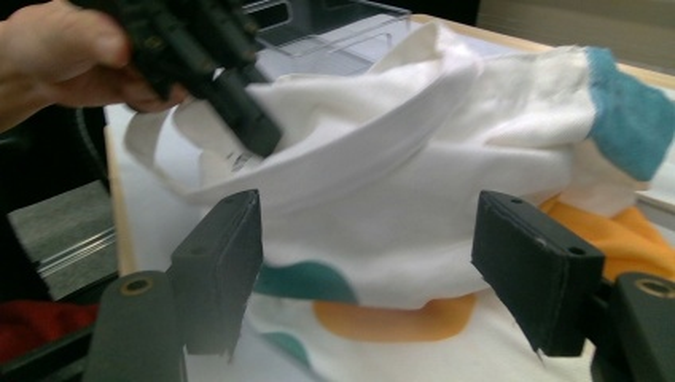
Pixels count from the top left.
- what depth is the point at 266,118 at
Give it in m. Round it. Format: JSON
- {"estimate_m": 0.17}
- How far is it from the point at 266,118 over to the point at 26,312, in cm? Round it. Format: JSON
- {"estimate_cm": 31}
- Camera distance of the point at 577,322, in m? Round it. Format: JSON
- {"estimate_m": 0.07}
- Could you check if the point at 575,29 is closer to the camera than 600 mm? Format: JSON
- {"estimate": false}
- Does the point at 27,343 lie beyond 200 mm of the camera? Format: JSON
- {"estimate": true}
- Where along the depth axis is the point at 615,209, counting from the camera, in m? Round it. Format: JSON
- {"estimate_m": 0.19}
